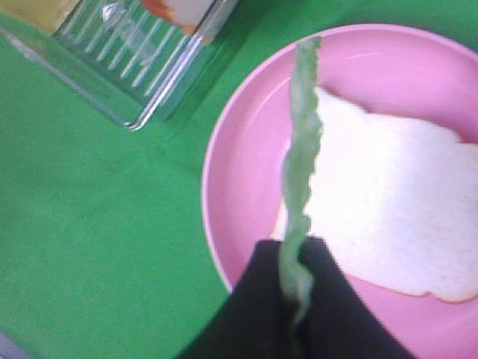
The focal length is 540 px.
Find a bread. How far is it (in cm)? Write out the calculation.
Pixel: (410, 207)
Edges: (377, 285), (427, 122)
Size in pixels = sqrt((427 - 377)^2 + (285 - 122)^2) = 170 px
Physical size ≈ 9.7 cm
Distance from the camera = focal length * physical size / size in pixels = 540 * 9.7 / 170 = 30.8 cm
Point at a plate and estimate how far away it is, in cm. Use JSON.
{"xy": [398, 71], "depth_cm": 32.6}
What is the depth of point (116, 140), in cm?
38.1
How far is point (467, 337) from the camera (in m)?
0.309
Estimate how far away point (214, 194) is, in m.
0.336
